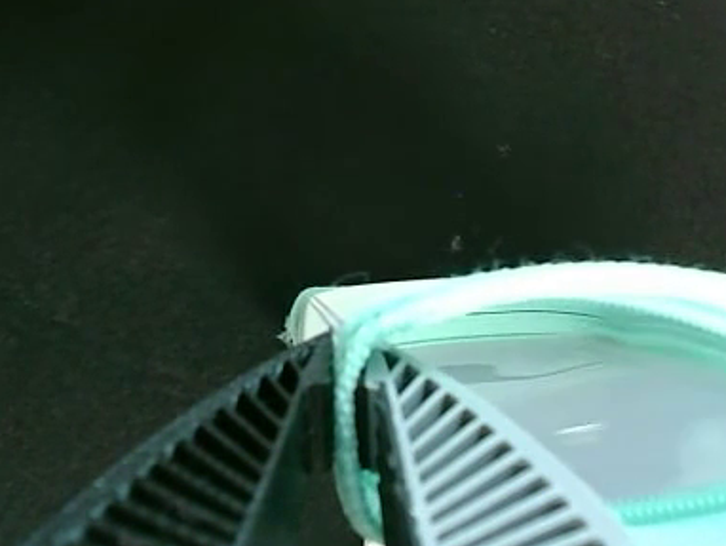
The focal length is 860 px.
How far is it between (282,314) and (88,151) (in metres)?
0.077

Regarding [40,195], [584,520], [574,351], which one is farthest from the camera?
[40,195]

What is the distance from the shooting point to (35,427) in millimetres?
262

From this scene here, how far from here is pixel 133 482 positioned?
9.8 centimetres

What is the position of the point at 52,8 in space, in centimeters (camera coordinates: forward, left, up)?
(26.4, 9.4, 8.0)

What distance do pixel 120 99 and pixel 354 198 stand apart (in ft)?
0.258

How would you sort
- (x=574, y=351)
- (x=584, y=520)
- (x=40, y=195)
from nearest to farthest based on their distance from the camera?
(x=584, y=520) < (x=574, y=351) < (x=40, y=195)

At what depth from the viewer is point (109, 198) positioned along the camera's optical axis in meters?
0.267

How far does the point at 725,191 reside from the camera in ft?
1.006

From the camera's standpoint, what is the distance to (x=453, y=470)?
0.104 metres

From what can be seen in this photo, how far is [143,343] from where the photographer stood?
0.880ft

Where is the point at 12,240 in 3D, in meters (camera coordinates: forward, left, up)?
(0.262, 0.104, 0.010)

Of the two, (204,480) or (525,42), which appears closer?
(204,480)

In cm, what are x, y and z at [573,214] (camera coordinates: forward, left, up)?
(29.5, -7.3, 2.0)

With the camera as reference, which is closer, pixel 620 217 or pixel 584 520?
pixel 584 520

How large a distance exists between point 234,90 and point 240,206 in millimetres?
37

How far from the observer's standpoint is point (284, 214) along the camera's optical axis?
0.276 m

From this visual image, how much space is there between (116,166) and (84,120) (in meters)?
0.017

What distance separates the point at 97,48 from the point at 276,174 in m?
0.066

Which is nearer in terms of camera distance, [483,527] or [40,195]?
[483,527]

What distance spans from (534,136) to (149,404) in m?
0.153

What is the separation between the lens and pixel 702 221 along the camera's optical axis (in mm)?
305

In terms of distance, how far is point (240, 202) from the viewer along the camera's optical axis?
0.899ft
